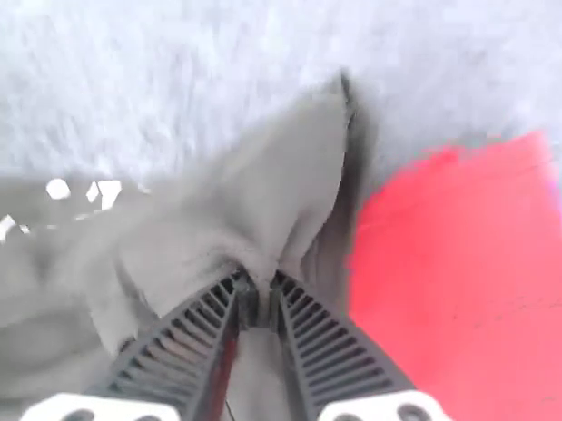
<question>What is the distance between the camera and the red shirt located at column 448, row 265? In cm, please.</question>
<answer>Somewhere near 21 cm.</answer>
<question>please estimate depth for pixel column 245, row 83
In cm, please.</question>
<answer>I'd say 27 cm.</answer>
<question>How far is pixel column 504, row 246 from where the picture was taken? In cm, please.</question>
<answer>It's about 21 cm away.</answer>
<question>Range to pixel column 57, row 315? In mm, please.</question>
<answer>The depth is 175 mm.</answer>
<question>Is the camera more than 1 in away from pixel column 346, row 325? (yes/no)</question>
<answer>yes</answer>
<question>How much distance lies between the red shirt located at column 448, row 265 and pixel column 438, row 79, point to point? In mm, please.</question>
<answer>Somewhere around 136 mm.</answer>
